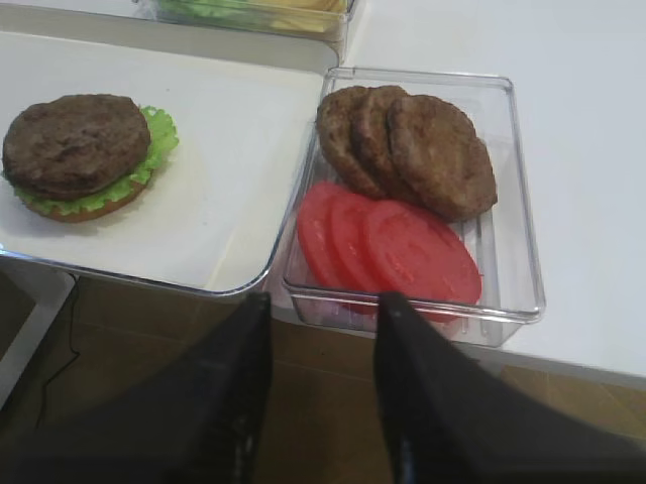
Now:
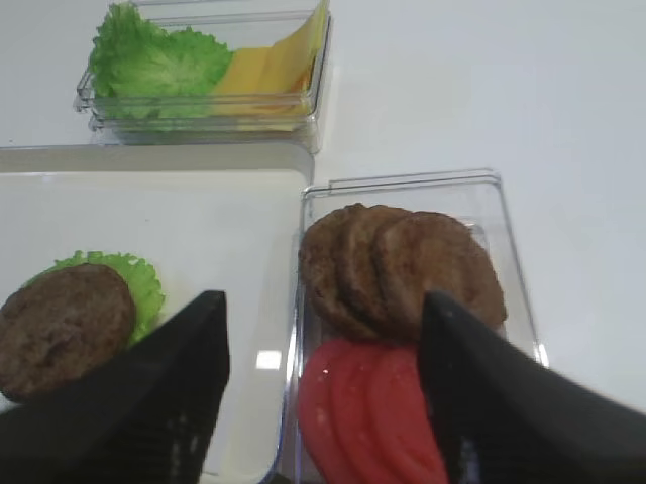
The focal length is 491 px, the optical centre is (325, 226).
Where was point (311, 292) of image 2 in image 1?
[324, 138]
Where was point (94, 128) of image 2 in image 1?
[136, 1]
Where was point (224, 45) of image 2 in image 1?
out of view
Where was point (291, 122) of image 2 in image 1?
[324, 22]
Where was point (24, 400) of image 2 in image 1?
[29, 184]
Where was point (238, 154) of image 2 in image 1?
[267, 48]
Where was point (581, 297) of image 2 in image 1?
[566, 206]
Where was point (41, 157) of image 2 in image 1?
[78, 22]
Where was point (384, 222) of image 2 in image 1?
[402, 94]
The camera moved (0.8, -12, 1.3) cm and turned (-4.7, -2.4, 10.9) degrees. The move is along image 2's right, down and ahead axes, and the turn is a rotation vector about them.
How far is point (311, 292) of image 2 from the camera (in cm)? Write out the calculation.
Same point in image 1: (324, 138)
Lens distortion: small
With the camera's turn undone = (324, 138) rotated by (4.7, 2.4, -10.9) degrees = (324, 96)
Shift in y = 96 - 292 = -196 px
Pixels from centre = 96 - 226 = -130 px
Depth = (focal length * move down - pixels from centre * move ahead) / shift = (491 * (-12) - (-130) * 1.3) / (-196) = (-5892 - (-169)) / (-196) = -5723 / (-196) = 29.2 cm
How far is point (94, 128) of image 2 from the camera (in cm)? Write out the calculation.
Same point in image 1: (136, 1)
Lens distortion: small
With the camera's turn undone = (136, 1) rotated by (4.7, 2.4, -10.9) degrees = (109, -6)
Shift in y = -6 - 128 = -134 px
Pixels from centre = -6 - 226 = -232 px
Depth = (focal length * move down - pixels from centre * move ahead) / shift = (491 * (-12) - (-232) * 1.3) / (-134) = (-5892 - (-301.6)) / (-134) = -5590.4 / (-134) = 41.7 cm
